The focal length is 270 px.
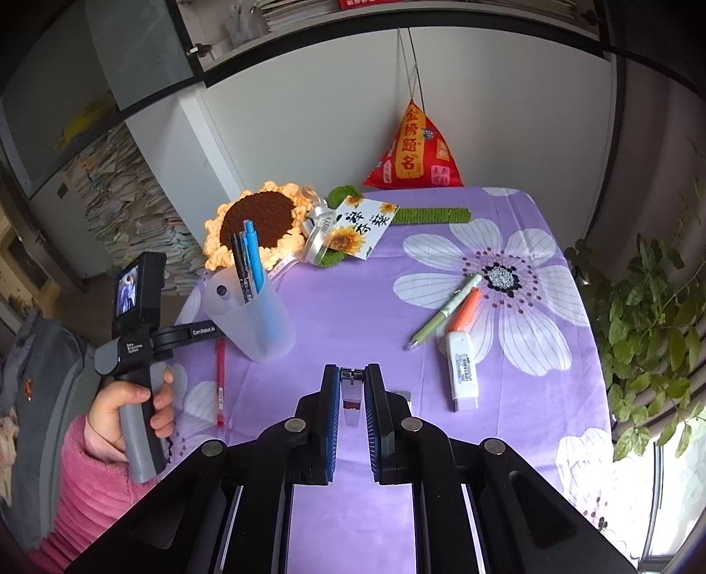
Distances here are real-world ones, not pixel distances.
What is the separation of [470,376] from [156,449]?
0.300m

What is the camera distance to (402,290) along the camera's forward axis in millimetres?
321

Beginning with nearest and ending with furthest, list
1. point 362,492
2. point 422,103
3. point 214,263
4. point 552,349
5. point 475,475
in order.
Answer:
point 475,475 < point 362,492 < point 552,349 < point 214,263 < point 422,103

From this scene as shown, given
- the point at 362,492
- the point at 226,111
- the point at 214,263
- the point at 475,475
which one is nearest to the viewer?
the point at 475,475

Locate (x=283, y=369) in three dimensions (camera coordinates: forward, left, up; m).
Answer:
(0.291, 0.074, -0.076)

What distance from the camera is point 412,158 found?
1.514 ft

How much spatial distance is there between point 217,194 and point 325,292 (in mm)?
559

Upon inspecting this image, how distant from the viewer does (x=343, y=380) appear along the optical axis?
118mm

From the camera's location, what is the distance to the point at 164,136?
50.7 cm

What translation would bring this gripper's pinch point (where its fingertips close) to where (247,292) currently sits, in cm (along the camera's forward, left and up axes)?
(11.6, 9.8, 4.5)

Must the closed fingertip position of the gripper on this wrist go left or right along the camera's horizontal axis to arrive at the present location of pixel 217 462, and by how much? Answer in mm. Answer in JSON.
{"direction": "left", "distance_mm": 37}

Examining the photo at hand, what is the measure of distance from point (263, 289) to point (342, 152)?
51.1 cm

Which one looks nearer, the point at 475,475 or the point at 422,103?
the point at 475,475

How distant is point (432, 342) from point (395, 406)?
19.3 centimetres

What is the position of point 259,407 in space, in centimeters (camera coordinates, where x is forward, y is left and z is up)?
(26.7, 9.8, -11.4)

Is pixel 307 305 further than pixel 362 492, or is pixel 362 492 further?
pixel 307 305

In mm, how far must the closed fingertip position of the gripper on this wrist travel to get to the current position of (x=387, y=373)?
143

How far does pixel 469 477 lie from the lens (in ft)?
0.206

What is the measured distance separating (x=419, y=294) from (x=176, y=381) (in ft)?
1.126

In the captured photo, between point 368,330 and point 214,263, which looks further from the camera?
point 214,263

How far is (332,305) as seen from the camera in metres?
0.332

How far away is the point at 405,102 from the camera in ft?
1.564

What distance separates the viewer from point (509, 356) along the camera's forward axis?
23.9 centimetres

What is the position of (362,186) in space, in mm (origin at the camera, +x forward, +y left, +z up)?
(673, -33, 305)

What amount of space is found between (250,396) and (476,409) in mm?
235

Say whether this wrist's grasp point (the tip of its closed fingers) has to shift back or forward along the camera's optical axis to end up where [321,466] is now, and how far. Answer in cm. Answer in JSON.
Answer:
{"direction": "back", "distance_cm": 6.2}

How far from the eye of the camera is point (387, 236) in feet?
1.267
